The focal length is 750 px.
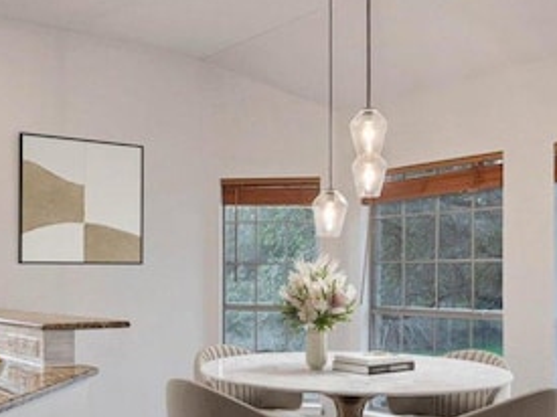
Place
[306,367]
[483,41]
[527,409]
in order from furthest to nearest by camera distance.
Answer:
[483,41]
[306,367]
[527,409]

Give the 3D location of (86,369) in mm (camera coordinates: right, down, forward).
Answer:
(-709, 592, 2678)

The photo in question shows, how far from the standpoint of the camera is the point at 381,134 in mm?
3172

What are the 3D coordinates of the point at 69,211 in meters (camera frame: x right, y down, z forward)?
(-1.37, 0.02, 4.83)

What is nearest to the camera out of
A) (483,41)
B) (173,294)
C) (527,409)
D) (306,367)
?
(527,409)

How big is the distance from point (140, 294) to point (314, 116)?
1.82 meters

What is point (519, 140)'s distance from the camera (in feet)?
15.1

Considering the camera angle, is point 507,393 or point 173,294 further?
point 173,294

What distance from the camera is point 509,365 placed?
4.50 meters

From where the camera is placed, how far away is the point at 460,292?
497cm

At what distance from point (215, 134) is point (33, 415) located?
3541 mm

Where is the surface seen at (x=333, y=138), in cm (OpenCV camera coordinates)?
(38, -50, 560)

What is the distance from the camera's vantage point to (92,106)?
499 cm

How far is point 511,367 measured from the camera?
14.7 feet

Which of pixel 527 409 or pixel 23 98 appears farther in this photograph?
pixel 23 98

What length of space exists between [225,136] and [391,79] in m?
1.26

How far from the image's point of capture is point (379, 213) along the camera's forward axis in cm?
555

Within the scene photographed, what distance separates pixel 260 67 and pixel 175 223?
1249 mm

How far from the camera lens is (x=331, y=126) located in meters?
5.60

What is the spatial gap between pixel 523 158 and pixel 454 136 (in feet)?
1.72

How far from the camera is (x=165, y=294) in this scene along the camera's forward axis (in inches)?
207

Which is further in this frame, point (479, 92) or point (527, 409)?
point (479, 92)

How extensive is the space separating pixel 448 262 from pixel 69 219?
8.20 feet
